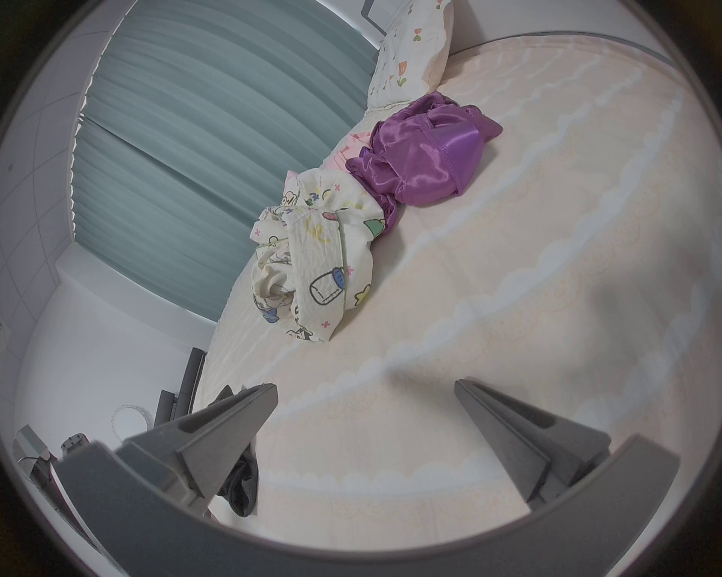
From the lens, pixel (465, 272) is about 0.117 meters away.
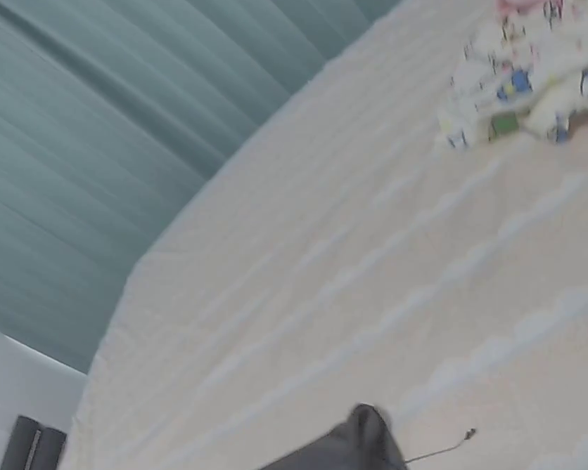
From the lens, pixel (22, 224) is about 1.648 meters away.
